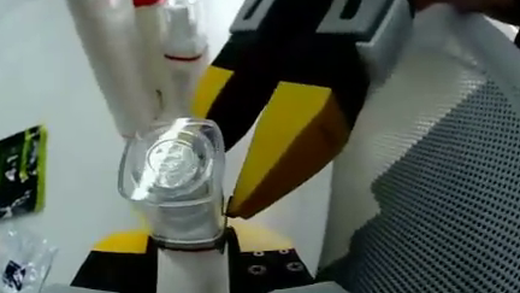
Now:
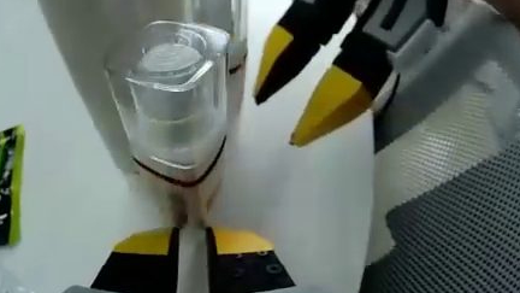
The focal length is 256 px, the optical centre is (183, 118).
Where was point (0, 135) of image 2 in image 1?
[26, 133]
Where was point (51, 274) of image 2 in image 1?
[70, 228]
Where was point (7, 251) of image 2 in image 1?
[34, 217]
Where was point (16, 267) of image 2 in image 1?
[40, 230]
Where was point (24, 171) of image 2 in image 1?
[48, 156]
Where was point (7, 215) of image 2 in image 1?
[34, 190]
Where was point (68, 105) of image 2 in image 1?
[82, 106]
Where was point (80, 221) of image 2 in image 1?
[94, 186]
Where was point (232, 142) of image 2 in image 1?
hidden
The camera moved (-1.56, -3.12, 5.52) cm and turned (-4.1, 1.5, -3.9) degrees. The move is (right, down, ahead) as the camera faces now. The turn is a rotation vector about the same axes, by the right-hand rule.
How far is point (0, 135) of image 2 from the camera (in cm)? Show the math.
In image 1: (26, 133)
Lens distortion: too large to triangulate
Depth by eye ≈ 20.6 cm
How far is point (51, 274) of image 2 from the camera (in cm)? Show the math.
In image 1: (70, 228)
Lens distortion: too large to triangulate
Depth by eye ≈ 12.6 cm
